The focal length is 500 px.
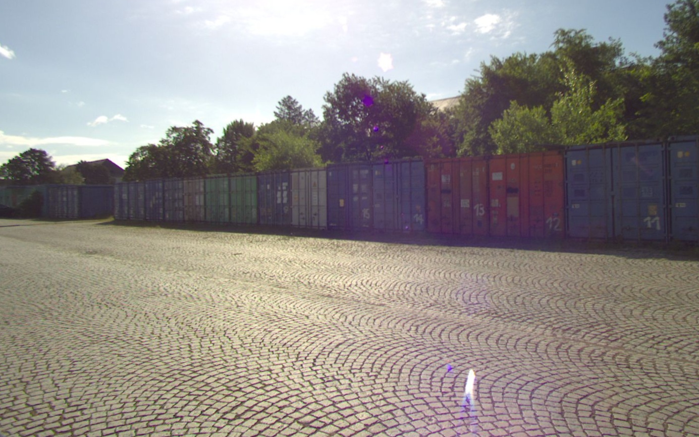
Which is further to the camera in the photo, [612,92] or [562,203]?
[612,92]

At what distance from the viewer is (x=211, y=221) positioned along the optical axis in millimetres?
27273

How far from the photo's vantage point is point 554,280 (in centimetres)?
838

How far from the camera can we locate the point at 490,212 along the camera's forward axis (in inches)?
598

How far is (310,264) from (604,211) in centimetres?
775

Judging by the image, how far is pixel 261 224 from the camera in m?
24.1

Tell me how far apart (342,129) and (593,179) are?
122 ft

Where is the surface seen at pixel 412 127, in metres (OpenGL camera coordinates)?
(5.91, 8.21, -46.12)

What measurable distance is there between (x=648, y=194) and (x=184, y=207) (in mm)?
24051

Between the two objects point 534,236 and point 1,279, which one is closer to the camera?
point 1,279

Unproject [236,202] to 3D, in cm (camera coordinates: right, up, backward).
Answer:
(-554, 82, -2554)

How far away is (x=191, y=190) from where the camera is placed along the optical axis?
28.7 m

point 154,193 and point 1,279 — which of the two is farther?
point 154,193

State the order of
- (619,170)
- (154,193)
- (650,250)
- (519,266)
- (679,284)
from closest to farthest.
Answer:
(679,284)
(519,266)
(650,250)
(619,170)
(154,193)

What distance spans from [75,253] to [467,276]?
46.5ft

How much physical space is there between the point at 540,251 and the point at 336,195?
9.59 metres

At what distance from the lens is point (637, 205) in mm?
12198

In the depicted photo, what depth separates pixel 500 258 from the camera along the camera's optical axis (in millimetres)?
11414

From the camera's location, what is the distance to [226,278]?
1069 centimetres

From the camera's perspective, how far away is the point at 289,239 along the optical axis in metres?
19.1

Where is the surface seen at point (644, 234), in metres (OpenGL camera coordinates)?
(7.40, -0.41, -12.11)

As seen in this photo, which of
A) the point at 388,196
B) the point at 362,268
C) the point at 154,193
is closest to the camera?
the point at 362,268

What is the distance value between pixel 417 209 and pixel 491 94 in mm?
24426
